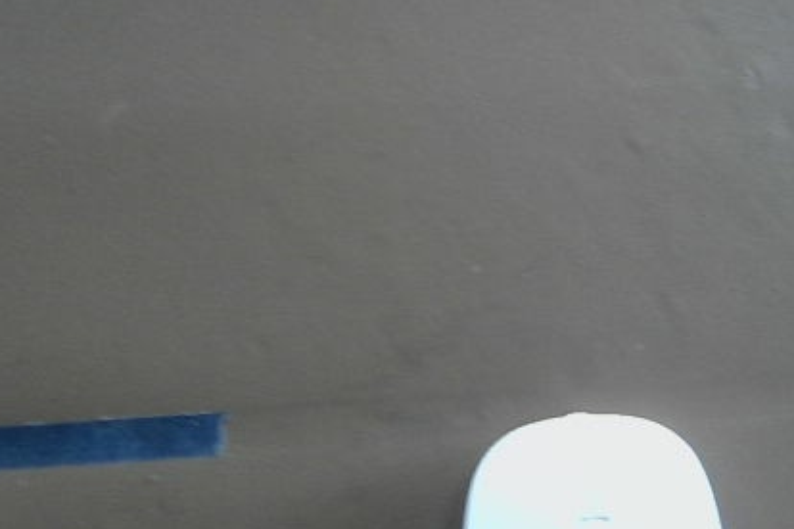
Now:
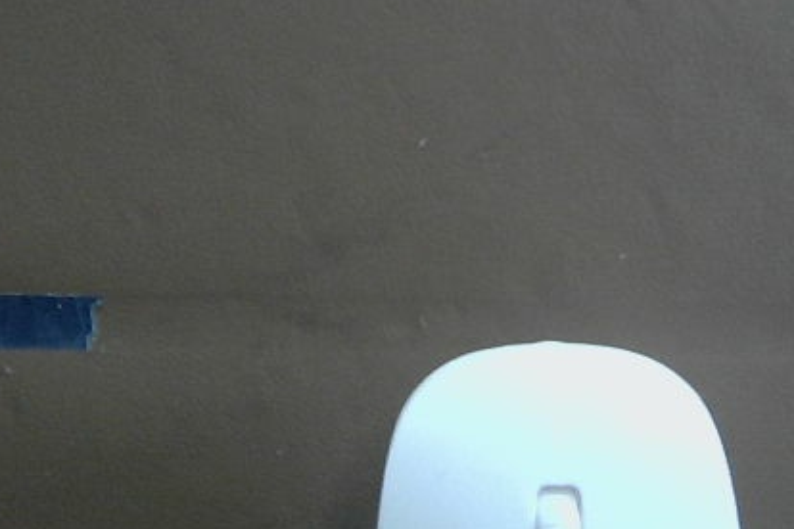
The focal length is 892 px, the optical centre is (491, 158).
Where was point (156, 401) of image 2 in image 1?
[279, 492]
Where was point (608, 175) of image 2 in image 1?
[624, 284]
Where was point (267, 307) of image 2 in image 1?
[363, 410]
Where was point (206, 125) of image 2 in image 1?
[305, 268]
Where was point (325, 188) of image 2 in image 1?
[402, 311]
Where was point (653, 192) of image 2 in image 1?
[659, 295]
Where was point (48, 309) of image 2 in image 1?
[188, 425]
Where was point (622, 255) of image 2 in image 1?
[639, 347]
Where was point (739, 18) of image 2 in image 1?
[716, 154]
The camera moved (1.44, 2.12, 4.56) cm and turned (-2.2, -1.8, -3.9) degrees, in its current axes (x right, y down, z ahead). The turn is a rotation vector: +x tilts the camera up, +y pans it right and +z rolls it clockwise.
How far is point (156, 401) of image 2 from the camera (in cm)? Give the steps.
Same point in image 1: (279, 492)
Lens distortion: small
Without the rotation = (279, 492) rotated by (2.2, 1.8, 3.9) degrees = (290, 437)
Disparity in x = 290 - 156 = 134 px
Pixels from centre = 290 - 491 = -201 px
Depth = (focal length * move right - pixels from centre * move ahead) / disparity = (892 * 1.44 - (-201) * 4.56) / 134 = (1284.48 - (-916.56)) / 134 = 2201.04 / 134 = 16.4 cm
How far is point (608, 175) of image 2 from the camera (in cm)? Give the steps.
Same point in image 1: (624, 284)
Lens distortion: small
Without the rotation = (624, 284) rotated by (2.2, 1.8, 3.9) degrees = (644, 259)
Disparity in y = 259 - 175 = 84 px
Pixels from centre = 259 - 158 = 101 px
Depth = (focal length * move down - pixels from centre * move ahead) / disparity = (892 * 2.12 - 101 * 4.56) / 84 = (1891.04 - 460.56) / 84 = 1430.48 / 84 = 17.0 cm
